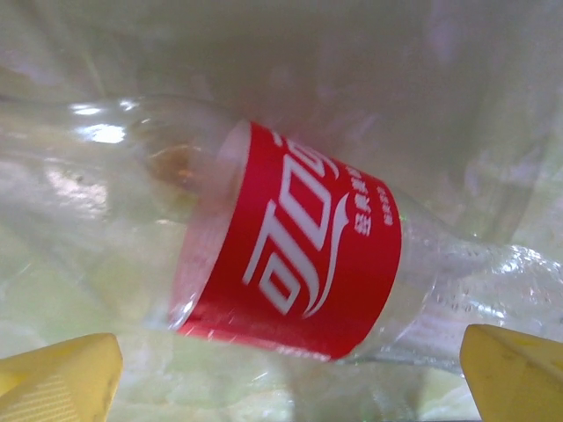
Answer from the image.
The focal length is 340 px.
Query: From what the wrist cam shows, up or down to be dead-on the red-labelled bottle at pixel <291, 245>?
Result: Up
